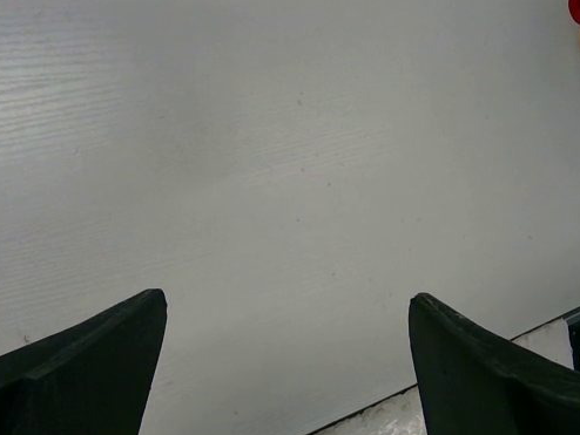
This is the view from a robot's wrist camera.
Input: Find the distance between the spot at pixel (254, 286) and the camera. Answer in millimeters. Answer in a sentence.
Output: The spot at pixel (254, 286) has a depth from the camera of 349 millimeters.
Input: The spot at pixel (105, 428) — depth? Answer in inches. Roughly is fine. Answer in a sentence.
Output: Along the camera's viewing axis, the spot at pixel (105, 428) is 4 inches out.
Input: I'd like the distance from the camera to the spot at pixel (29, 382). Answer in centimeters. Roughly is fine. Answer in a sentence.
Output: The z-distance from the camera to the spot at pixel (29, 382) is 8 centimeters.
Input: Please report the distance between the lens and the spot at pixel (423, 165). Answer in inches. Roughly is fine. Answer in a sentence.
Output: The distance from the camera to the spot at pixel (423, 165) is 16 inches.
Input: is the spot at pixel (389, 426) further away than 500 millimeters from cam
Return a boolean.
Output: false
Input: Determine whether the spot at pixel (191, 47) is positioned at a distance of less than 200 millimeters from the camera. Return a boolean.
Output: false
